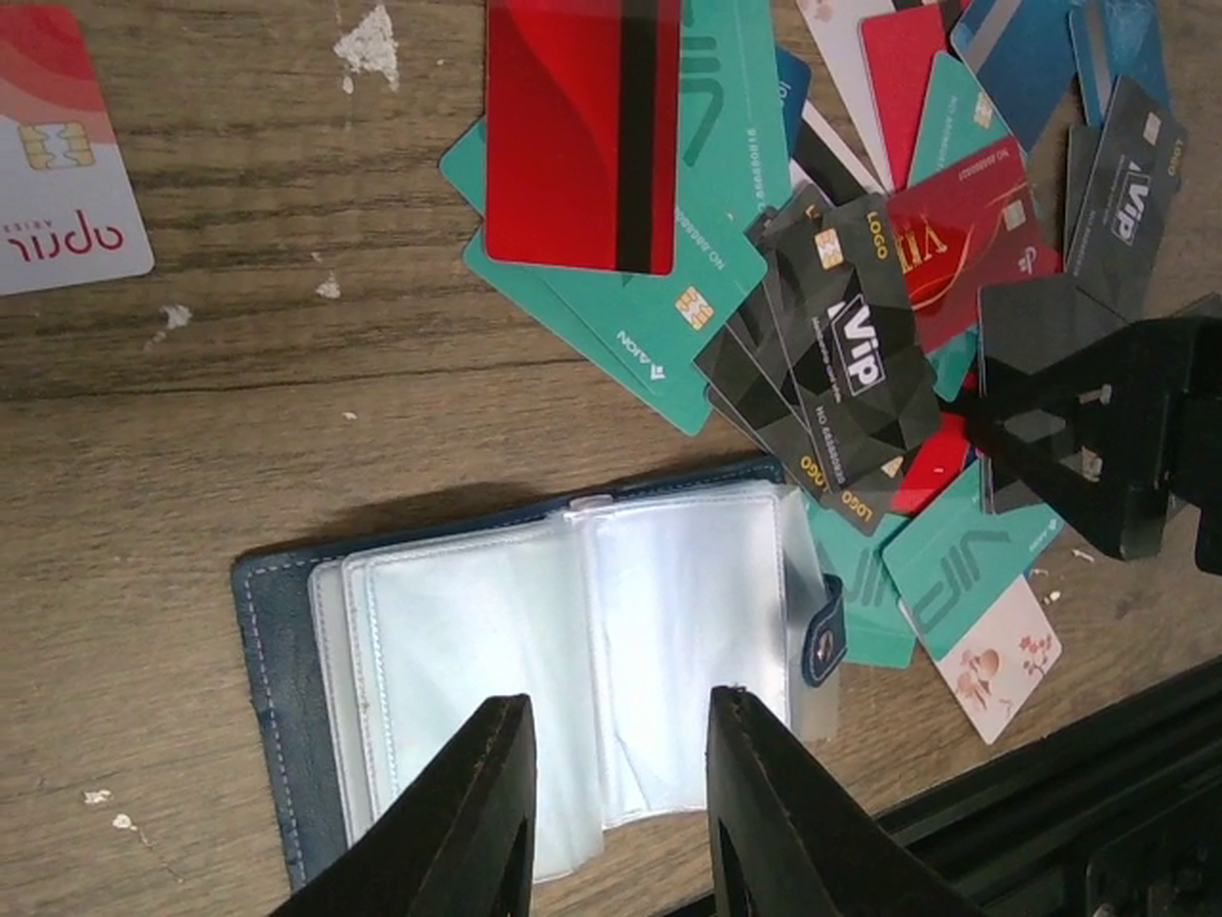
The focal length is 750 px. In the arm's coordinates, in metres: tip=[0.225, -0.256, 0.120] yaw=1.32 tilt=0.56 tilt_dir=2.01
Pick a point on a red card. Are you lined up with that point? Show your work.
Red card: pixel (583, 71)
Spot straight below the gripper: (451, 580)
Gap right in the picture ≈ 0.042 m
Gap up in the picture ≈ 0.130 m
Picture right, in the arm's axes = (cos(yaw), sin(yaw)) = (cos(1.32), sin(1.32)) = (0.248, 0.969)
Picture up, in the arm's axes = (-sin(yaw), cos(yaw)) = (-0.969, 0.248)
Move = gap right × picture right + gap up × picture up = 0.042 × (0.248, 0.969) + 0.130 × (-0.969, 0.248) = (-0.116, 0.073) m
Goal = tip + move = (0.225, -0.256) + (-0.116, 0.073) = (0.109, -0.183) m
Length of the move = √((-0.116)² + 0.073²) = 0.137 m
Lined up (within 0.02 m)? 0.137 ≥ 0.02, so no
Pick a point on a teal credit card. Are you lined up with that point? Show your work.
Teal credit card: pixel (957, 554)
Spot straight below the gripper: (451, 580)
Gap right in the picture ≈ 0.192 m
Gap up in the picture ≈ -0.017 m (measured parallel to the ground, though from here the point appears above the landing spot)
Picture right, in the arm's axes = (cos(yaw), sin(yaw)) = (cos(1.32), sin(1.32)) = (0.248, 0.969)
Picture up, in the arm's axes = (-sin(yaw), cos(yaw)) = (-0.969, 0.248)
Move = gap right × picture right + gap up × picture up = 0.192 × (0.248, 0.969) + (-0.017) × (-0.969, 0.248) = (0.064, 0.182) m
Goal = tip + move = (0.225, -0.256) + (0.064, 0.182) = (0.289, -0.074) m
Length of the move = √(0.064² + 0.182²) = 0.193 m
Lined up (within 0.02 m)? 0.193 ≥ 0.02, so no
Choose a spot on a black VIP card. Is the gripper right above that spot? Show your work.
Black VIP card: pixel (1135, 176)
Spot straight below the gripper: (451, 580)
Gap right in the picture ≈ 0.287 m
Gap up in the picture ≈ 0.131 m
Picture right, in the arm's axes = (cos(yaw), sin(yaw)) = (cos(1.32), sin(1.32)) = (0.248, 0.969)
Picture up, in the arm's axes = (-sin(yaw), cos(yaw)) = (-0.969, 0.248)
Move = gap right × picture right + gap up × picture up = 0.287 × (0.248, 0.969) + 0.131 × (-0.969, 0.248) = (-0.056, 0.311) m
Goal = tip + move = (0.225, -0.256) + (-0.056, 0.311) = (0.169, 0.055) m
Length of the move = √((-0.056)² + 0.311²) = 0.316 m
Lined up (within 0.02 m)? 0.316 ≥ 0.02, so no
